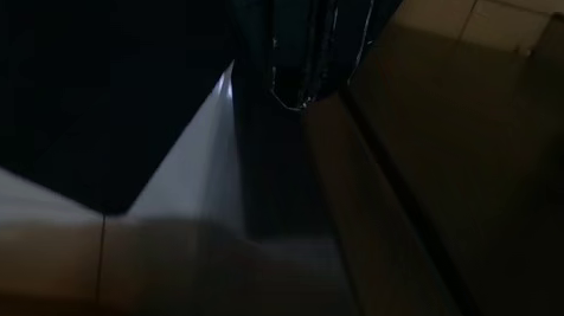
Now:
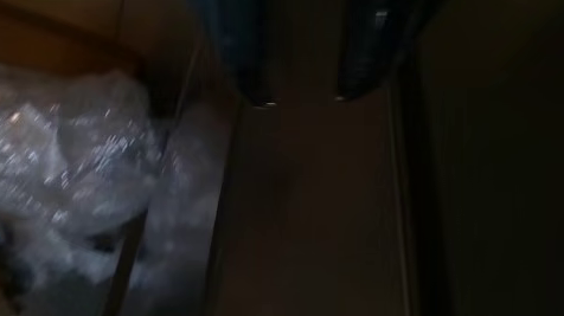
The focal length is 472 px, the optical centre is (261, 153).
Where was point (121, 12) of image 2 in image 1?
[100, 275]
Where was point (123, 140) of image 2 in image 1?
out of view
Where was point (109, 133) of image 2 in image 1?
out of view
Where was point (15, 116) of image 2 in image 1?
out of view
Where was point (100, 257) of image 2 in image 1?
out of view
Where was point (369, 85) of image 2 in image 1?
on the gripper
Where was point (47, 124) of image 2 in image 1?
out of view
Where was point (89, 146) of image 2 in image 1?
out of view
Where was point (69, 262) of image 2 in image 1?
out of view
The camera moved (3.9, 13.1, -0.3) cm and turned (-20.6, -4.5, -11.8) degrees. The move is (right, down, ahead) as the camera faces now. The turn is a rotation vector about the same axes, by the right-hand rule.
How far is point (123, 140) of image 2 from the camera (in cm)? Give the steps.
Match in image 1: out of view, so can't triangulate
Estimated depth: about 80.9 cm
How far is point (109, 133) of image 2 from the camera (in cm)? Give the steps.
Match in image 1: out of view, so can't triangulate
Estimated depth: about 80.0 cm
